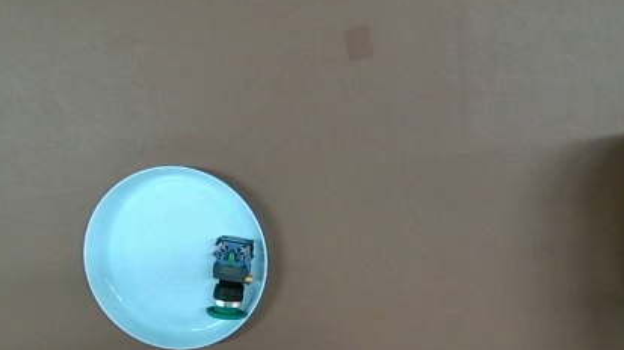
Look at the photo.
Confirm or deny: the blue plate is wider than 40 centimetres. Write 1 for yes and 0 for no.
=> 0
